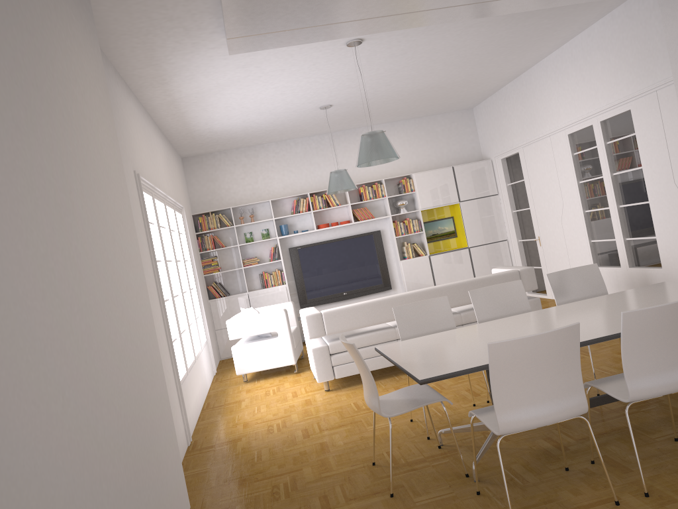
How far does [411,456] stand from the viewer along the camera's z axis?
4.01 meters

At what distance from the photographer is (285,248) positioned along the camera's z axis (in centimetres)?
1027

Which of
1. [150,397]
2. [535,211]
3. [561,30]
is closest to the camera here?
[150,397]

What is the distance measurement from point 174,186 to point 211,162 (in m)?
2.11

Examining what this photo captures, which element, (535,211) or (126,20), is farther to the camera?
(535,211)

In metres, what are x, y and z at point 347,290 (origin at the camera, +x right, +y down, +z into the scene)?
(0.16, 0.85, 10.32)

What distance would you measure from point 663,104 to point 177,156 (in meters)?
6.88

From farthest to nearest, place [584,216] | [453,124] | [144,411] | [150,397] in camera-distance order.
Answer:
[453,124]
[584,216]
[150,397]
[144,411]

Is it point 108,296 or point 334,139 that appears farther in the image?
point 334,139

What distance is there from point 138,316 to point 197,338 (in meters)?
4.30

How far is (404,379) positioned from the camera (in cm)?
613

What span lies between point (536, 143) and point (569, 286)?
4436mm

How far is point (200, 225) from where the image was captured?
987 centimetres

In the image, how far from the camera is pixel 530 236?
1043cm

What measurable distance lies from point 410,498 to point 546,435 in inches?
44.4

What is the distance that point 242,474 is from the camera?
4313 millimetres

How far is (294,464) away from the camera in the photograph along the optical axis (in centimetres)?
430

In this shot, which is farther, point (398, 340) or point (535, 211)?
point (535, 211)

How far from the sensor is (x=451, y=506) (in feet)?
10.5

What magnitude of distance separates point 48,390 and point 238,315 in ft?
19.5

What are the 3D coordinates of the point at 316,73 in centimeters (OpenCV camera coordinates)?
(-26, -195, 677)

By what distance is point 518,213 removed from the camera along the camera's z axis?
10335 mm

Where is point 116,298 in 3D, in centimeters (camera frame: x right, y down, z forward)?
(-115, 29, 304)
